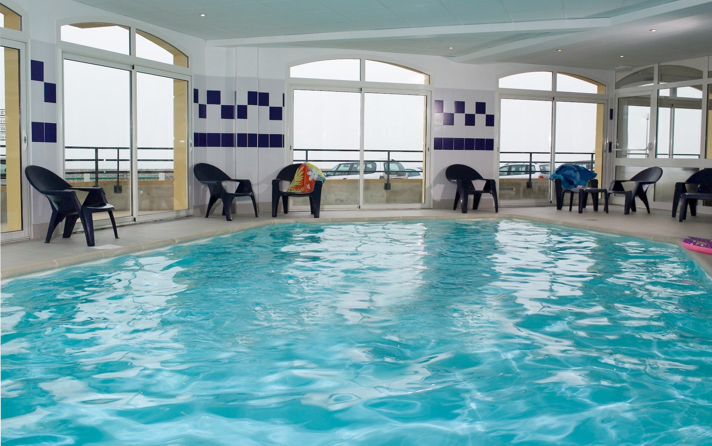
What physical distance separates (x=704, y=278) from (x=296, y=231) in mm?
4278

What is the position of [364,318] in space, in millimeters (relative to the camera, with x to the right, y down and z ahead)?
(49, 563, 3602)

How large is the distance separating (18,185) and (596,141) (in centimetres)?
916

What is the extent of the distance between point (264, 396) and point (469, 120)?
811 cm

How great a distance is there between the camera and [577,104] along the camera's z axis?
35.2ft

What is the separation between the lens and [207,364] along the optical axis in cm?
284

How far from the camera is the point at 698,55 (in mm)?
9156

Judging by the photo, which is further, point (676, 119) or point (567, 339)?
point (676, 119)

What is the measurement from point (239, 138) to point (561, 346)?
21.3 feet

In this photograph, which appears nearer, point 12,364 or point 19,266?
point 12,364

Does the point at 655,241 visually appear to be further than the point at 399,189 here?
No

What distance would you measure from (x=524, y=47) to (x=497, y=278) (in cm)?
461

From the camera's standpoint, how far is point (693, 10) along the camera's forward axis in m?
6.08

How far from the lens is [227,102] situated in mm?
8617

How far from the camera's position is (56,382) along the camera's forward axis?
2605 mm

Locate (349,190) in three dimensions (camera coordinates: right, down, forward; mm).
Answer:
(-99, -517, 9703)

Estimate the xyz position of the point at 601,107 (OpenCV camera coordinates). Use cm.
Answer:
(437, -206, 1083)

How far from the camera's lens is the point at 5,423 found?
223 centimetres

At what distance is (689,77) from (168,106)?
789cm

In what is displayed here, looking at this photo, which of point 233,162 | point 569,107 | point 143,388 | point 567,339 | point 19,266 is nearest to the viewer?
point 143,388

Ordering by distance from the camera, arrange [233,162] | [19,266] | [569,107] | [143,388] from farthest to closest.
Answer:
1. [569,107]
2. [233,162]
3. [19,266]
4. [143,388]

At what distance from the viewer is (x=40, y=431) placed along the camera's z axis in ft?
7.17

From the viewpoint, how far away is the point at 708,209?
9273mm
